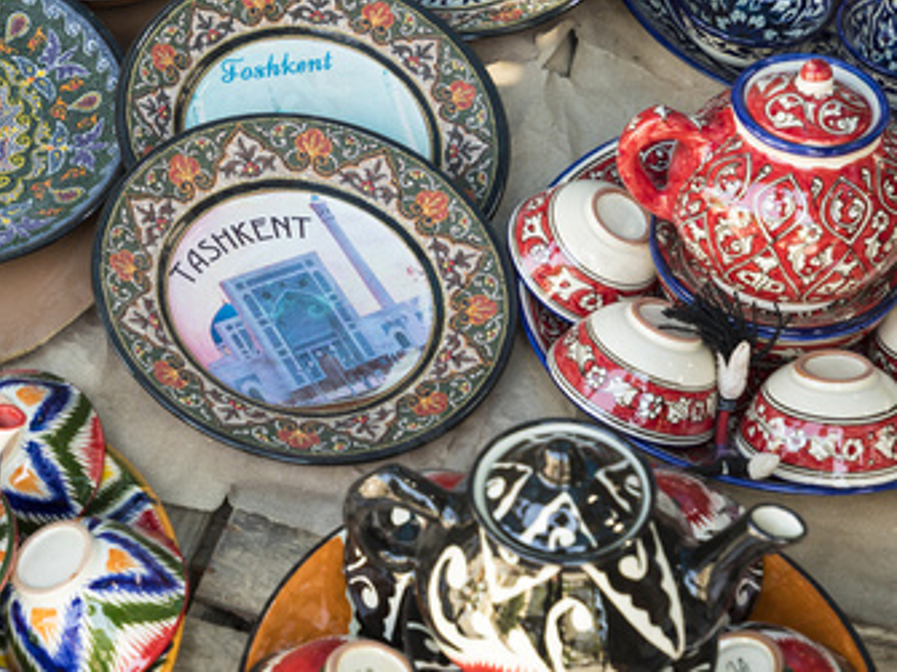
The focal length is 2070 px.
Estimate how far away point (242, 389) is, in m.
1.171
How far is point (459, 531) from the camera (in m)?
0.837
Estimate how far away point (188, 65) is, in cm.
130.6
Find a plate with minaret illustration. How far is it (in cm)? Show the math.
Location: (303, 287)
Endpoints: (100, 228), (507, 352)
Apparent size = √((507 - 100)² + (352 - 228)²) = 425 px
Physical size ≈ 24.7 cm
Depth = focal length × physical size / apparent size = 2070 × 24.7 / 425 = 120.3 cm
